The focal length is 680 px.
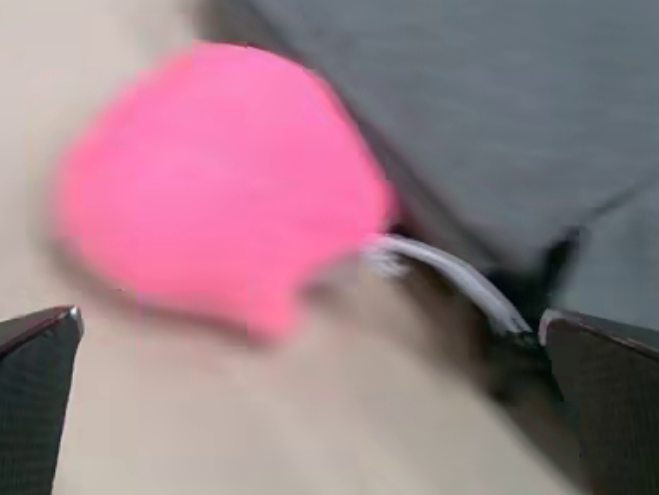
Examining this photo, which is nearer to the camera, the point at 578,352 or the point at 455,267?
the point at 578,352

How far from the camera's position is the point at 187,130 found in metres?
0.188

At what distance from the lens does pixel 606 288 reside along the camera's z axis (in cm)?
18.9

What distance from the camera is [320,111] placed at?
0.676 feet

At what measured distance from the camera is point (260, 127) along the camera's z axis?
195 millimetres

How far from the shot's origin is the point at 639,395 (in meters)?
0.083

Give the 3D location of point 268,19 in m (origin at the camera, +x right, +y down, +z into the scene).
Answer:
(-0.022, -0.082, 0.245)

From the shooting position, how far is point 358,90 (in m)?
0.227

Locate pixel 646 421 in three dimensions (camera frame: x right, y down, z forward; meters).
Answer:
(0.036, 0.020, 0.081)

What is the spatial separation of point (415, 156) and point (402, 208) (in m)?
0.016

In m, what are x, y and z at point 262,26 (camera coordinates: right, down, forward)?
(-0.025, -0.080, 0.246)

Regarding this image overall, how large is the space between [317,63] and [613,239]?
0.354 feet

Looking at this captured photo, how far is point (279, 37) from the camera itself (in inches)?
9.50

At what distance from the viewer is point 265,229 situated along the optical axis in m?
0.185

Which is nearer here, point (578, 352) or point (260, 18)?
point (578, 352)

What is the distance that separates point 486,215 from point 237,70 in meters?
0.084

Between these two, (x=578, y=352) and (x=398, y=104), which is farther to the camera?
(x=398, y=104)

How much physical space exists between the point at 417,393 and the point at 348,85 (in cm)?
10.1

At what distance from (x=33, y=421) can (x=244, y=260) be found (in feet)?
0.342

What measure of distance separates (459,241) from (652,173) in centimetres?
6.5

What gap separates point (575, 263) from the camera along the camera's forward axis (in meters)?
0.192
